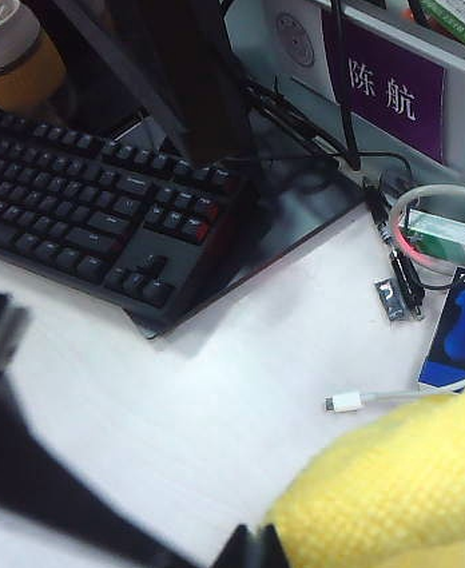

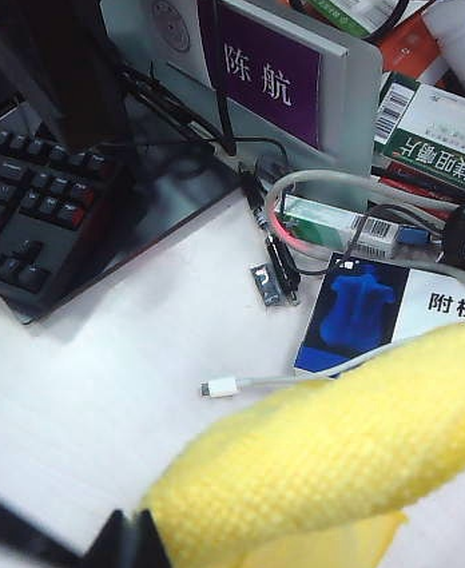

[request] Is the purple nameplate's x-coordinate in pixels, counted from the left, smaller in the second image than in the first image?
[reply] Yes
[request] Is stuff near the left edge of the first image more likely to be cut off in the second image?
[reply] Yes
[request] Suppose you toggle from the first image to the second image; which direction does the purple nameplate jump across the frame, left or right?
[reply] Left
